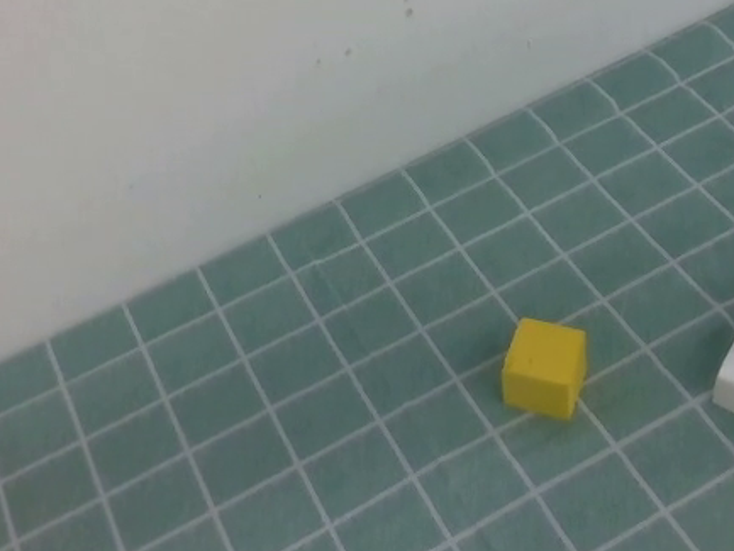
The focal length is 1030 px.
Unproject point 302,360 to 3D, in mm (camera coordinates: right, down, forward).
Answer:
(-37, 49, 597)

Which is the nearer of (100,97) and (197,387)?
(100,97)

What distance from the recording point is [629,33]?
70.0 cm

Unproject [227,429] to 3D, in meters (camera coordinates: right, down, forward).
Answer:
(-0.076, 0.085, 0.577)

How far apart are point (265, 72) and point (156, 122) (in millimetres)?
66

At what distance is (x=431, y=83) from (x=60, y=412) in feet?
0.97

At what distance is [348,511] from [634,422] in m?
0.15

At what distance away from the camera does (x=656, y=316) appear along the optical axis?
0.57 meters

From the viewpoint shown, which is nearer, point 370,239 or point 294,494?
point 294,494

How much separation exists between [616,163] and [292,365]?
24.2 centimetres

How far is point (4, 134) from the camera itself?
537 mm

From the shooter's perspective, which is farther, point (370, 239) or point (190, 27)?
point (370, 239)

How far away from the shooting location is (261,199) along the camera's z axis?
0.65 m

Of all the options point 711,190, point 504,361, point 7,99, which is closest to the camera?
point 7,99

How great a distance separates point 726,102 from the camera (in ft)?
2.18

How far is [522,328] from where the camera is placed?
537mm

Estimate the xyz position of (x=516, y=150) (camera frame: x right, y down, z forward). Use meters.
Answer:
(0.098, -0.083, 0.672)

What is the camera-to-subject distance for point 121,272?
2.089ft

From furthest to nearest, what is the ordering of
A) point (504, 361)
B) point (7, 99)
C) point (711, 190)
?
point (711, 190) > point (504, 361) > point (7, 99)

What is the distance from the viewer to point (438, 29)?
62.0 centimetres

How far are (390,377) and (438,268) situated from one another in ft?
0.27

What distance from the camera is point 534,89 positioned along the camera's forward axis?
27.32 inches

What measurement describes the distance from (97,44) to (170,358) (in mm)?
188
